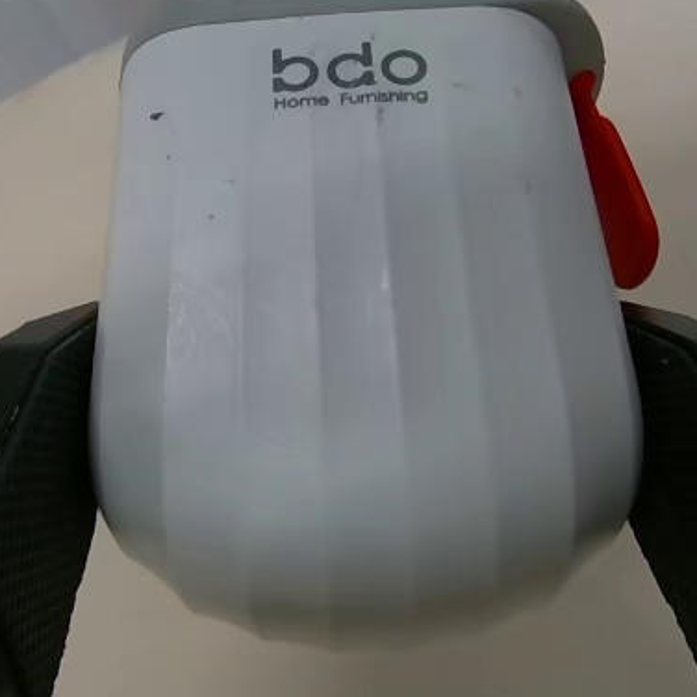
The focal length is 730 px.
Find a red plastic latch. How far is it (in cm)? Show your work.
Position in the image: (625, 210)
Edge pixels: (592, 72), (642, 283)
Apparent span = sqrt((642 - 592)**2 + (283 - 72)**2) = 217 px
True span ~ 3.2 cm
Distance = focal length * true span / apparent span = 730 * 3.2 / 217 = 10.8 cm
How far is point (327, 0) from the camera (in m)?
0.10
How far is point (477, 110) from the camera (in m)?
0.09
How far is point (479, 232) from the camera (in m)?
0.08
